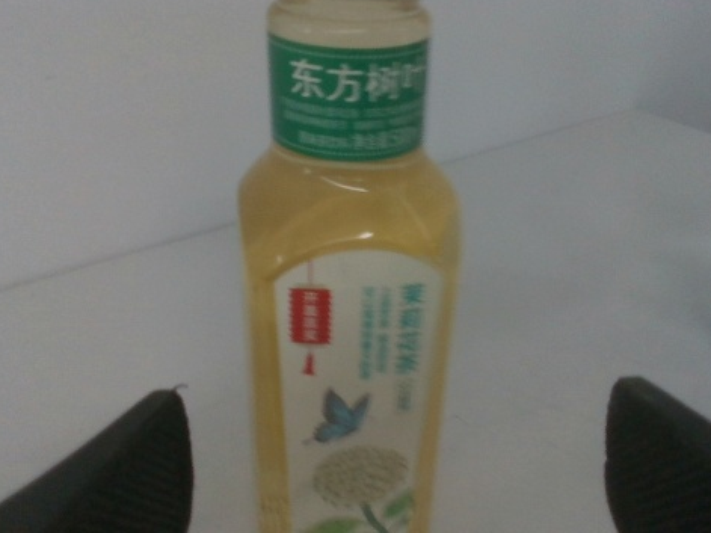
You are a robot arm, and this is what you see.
the bottle at (346,198) lateral offset from jaws	11 mm to the left.
depth of the bottle at (346,198)	161 mm.
Wrist-cam up/down from the tool axis toward the bottle at (346,198)	Up.
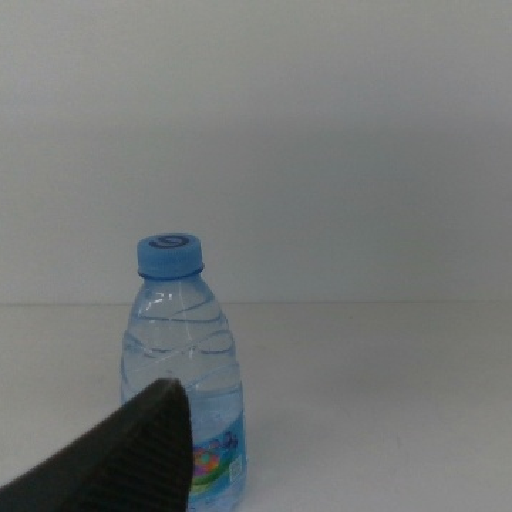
the bottle lateral offset from jaws	94 mm to the left.
depth of the bottle	322 mm.
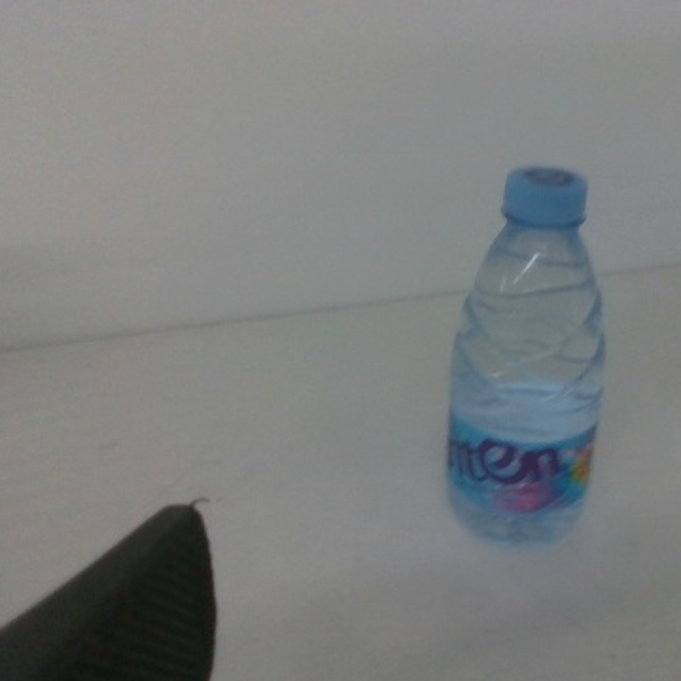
the bottle lateral offset from jaws	29 mm to the right.
depth of the bottle	328 mm.
